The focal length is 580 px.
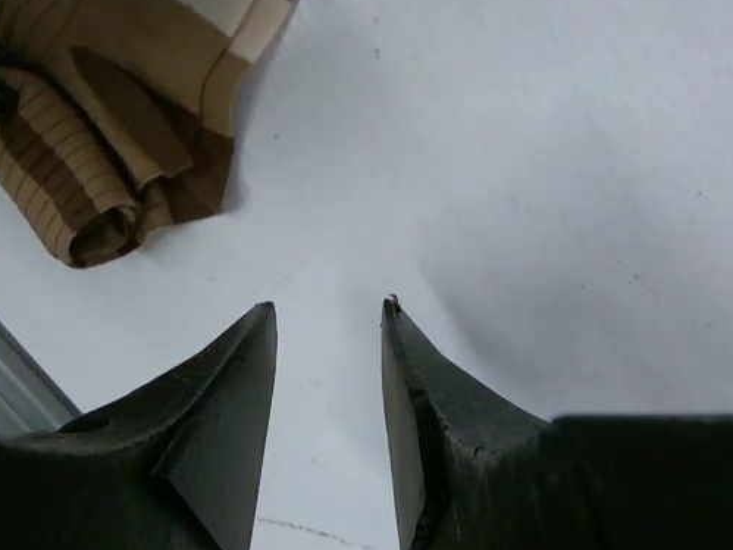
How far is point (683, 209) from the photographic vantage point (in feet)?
0.613

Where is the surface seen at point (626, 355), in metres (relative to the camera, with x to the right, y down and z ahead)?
(0.094, 0.029, 0.212)

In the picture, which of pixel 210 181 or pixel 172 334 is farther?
pixel 172 334

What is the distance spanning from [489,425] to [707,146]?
14.7 cm

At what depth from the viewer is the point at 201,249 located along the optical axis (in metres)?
0.229

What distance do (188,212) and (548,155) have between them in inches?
5.08

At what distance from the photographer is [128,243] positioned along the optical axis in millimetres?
210

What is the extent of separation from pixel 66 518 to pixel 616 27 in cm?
18.1

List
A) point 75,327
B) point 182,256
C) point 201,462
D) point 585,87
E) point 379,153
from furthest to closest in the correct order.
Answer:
point 75,327
point 182,256
point 379,153
point 585,87
point 201,462

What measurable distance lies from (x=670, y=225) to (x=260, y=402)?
14.3 cm

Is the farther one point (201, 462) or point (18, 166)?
point (18, 166)

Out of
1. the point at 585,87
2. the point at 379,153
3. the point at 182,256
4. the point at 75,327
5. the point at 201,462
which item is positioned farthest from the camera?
the point at 75,327

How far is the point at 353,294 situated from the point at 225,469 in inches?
5.17

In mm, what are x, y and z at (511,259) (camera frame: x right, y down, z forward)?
(51, -6, 205)

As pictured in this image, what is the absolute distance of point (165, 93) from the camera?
0.643ft

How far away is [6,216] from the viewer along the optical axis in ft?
0.794

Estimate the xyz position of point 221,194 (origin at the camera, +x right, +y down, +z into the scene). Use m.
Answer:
(-0.054, -0.030, 0.211)

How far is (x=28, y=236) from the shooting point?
0.800 feet

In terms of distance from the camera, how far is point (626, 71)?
173 millimetres

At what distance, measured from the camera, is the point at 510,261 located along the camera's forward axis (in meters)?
0.205

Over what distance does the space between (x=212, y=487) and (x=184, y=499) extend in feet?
0.052

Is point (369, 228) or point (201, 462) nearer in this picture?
point (201, 462)

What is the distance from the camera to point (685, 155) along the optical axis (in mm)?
180
